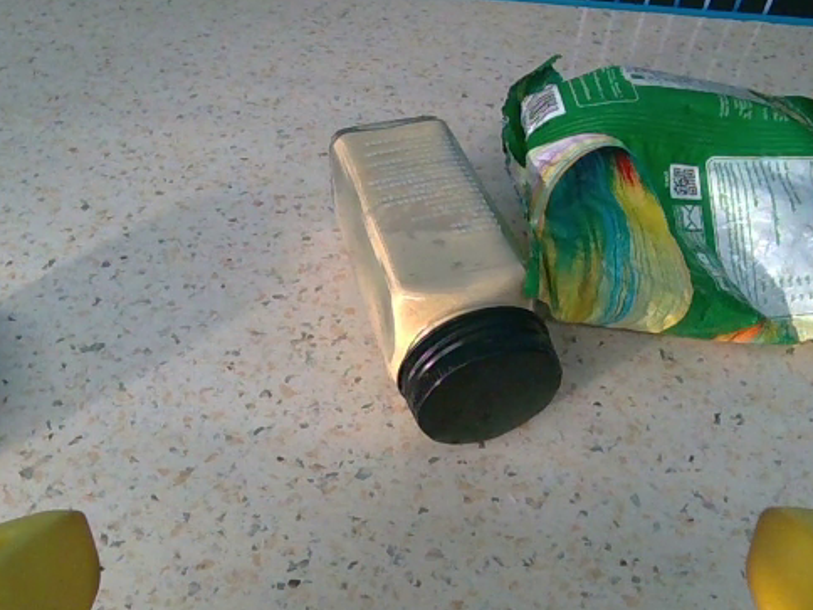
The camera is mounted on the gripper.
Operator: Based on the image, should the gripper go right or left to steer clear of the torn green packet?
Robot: Left
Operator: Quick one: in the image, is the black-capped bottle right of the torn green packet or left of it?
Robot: Left
